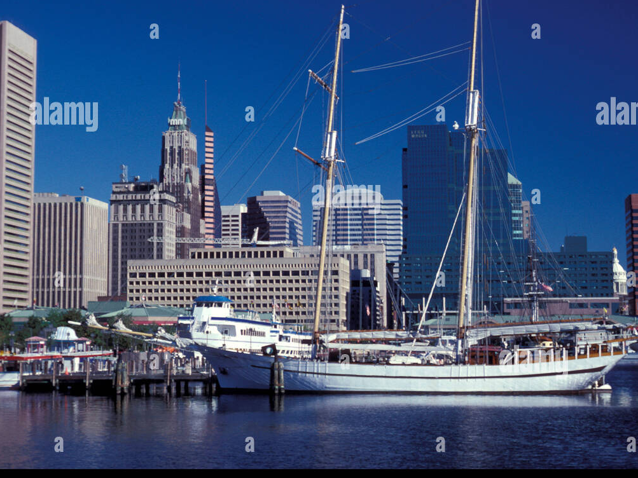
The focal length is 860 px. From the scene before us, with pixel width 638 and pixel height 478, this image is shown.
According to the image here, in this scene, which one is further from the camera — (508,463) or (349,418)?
(349,418)

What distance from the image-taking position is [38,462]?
154 ft

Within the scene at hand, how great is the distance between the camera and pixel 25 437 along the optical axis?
186 feet

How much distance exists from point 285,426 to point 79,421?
54.9 ft

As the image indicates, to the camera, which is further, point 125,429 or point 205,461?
point 125,429

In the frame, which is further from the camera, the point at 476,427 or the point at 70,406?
the point at 70,406

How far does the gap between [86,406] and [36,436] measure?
2343cm

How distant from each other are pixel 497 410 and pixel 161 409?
1166 inches

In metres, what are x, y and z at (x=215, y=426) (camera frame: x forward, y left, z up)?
(61.72, 7.41, -13.45)

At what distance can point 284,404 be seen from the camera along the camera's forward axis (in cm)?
7818

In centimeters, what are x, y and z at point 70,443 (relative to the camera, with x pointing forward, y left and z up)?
(5396, 1547, -1272)

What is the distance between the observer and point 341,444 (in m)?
52.3

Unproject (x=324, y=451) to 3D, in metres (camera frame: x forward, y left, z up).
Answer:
(49.86, -0.30, -12.34)

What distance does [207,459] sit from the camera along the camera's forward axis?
1865 inches

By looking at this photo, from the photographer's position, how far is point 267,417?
66998 millimetres

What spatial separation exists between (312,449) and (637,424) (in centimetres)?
2708

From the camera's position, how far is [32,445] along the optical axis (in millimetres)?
53119

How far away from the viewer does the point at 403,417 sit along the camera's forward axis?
6647 cm
